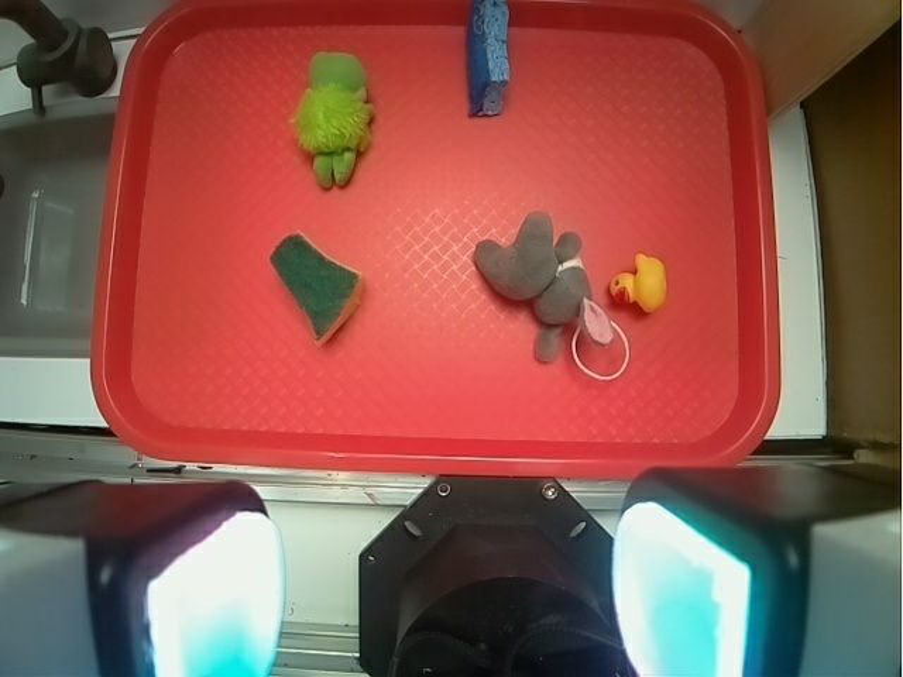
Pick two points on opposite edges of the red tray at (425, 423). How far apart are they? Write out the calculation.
Actual size ≈ 41.3 cm
Opposite edges: (103, 239), (772, 239)
Apparent size = 772 − 103 = 669 px
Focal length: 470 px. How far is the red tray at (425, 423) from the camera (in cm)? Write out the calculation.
Distance = focal length × actual size / apparent size = 470 × 41.3 / 669 = 29.0 cm
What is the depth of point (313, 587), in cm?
28.0
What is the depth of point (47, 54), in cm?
27.5
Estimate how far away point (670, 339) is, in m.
0.282
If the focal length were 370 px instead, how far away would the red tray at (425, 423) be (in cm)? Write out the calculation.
Distance = focal length × actual size / apparent size = 370 × 41.3 / 669 = 22.8 cm
